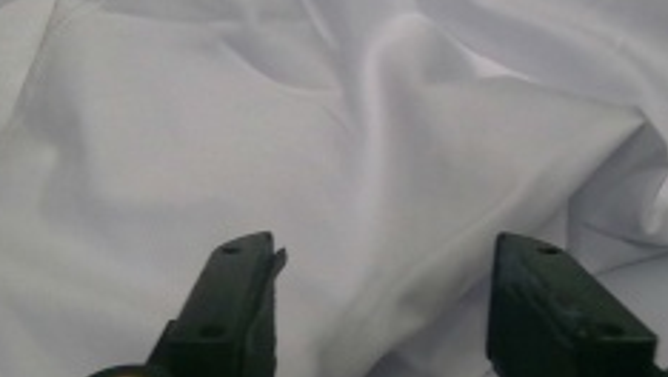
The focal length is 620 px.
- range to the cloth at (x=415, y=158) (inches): 6.2
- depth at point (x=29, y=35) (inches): 8.7
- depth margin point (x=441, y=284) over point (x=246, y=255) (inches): 1.0
